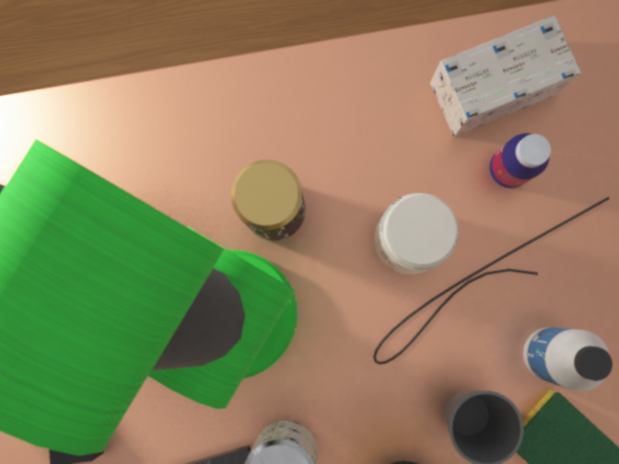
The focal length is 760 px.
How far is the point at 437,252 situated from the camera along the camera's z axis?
701mm

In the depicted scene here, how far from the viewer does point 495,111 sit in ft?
2.534

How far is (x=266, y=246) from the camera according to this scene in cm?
81.8

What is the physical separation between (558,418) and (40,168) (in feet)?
2.019

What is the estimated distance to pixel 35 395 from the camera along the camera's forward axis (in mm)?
314

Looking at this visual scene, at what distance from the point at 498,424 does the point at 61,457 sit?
0.437 metres

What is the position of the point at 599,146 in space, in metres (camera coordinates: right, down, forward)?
(0.314, -0.092, 0.822)

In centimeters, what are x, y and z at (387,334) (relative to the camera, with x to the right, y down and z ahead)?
(8.2, 10.8, 80.4)

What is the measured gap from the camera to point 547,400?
779 mm

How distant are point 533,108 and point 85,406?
2.101 feet

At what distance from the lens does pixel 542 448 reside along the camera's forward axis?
767mm

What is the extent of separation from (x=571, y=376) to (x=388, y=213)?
0.735ft

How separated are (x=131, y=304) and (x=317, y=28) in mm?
1412

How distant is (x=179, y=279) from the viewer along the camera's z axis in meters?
0.338

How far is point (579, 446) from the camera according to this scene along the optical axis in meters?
0.766

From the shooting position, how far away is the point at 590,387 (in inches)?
27.54

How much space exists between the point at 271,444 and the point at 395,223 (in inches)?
9.02

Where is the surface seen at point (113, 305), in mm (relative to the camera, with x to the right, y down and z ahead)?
(-82, 31, 320)
